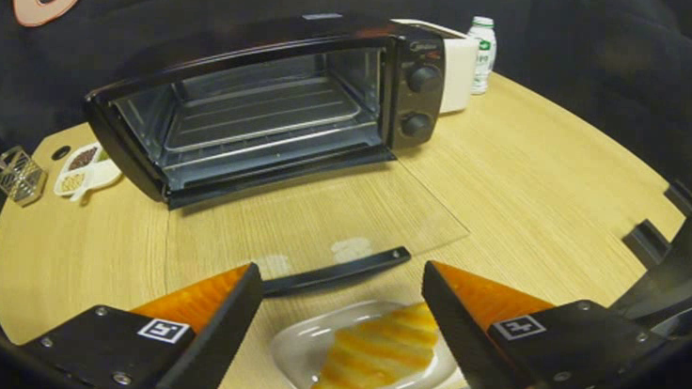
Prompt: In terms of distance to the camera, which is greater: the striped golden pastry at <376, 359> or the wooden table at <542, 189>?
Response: Out of the striped golden pastry at <376, 359> and the wooden table at <542, 189>, the one further from the camera is the wooden table.

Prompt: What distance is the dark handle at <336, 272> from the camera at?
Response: From the lens, the dark handle at <336, 272> is about 0.265 metres away.

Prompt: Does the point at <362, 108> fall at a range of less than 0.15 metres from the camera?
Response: no

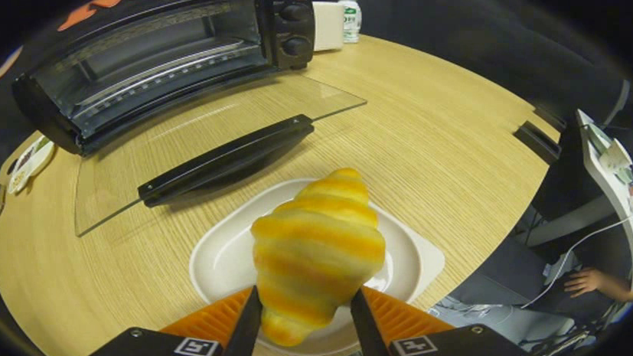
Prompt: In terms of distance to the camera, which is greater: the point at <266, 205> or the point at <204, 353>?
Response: Out of the point at <266, 205> and the point at <204, 353>, the one further from the camera is the point at <266, 205>.

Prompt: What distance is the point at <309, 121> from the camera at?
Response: From the lens, the point at <309, 121> is about 0.218 metres away.

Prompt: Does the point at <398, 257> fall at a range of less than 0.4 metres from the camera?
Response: yes

